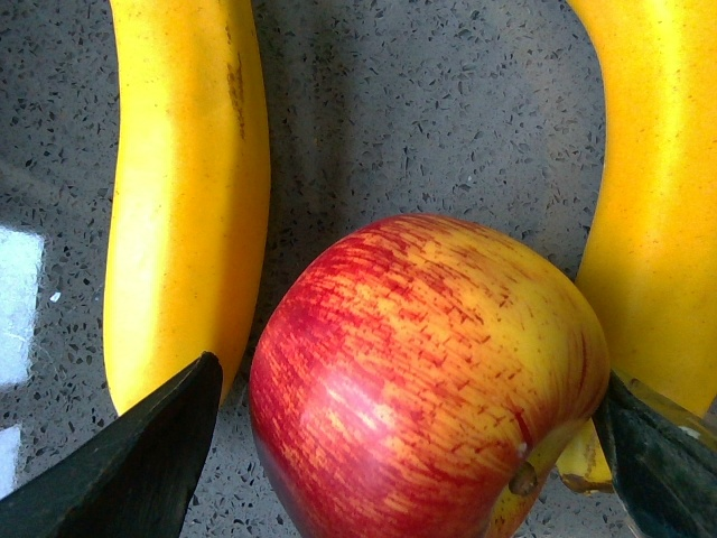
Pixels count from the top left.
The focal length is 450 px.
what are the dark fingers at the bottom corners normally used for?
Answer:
They're normally used for gripping and picking up objects.
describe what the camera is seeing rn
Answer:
A red and yellow apple sits between the dark gripper fingers, with yellow bananas on either side on a speckled grey surface.
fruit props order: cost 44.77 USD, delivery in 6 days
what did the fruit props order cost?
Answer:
The fruit props order cost 44.77 USD.
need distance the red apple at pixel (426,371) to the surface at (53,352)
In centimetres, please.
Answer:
11.9
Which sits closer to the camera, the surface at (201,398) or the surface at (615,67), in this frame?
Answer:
surface at (201,398)
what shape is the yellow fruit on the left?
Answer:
long and slightly curved
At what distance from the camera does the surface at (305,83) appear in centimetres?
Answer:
14.5
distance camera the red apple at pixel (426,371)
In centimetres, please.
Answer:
6.9
